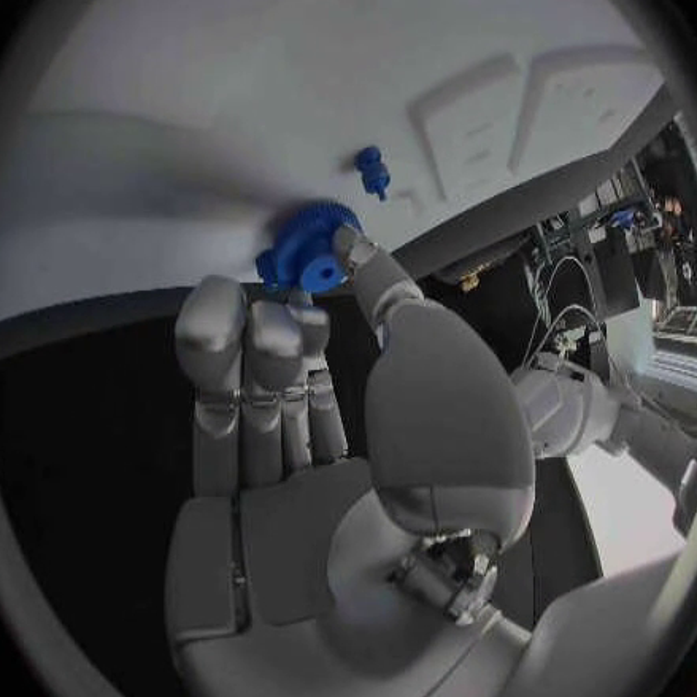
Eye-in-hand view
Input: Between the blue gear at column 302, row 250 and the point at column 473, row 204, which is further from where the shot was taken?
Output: The point at column 473, row 204.
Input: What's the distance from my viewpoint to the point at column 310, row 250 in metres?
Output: 0.12 m.
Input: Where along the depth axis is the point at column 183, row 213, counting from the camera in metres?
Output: 0.07 m.
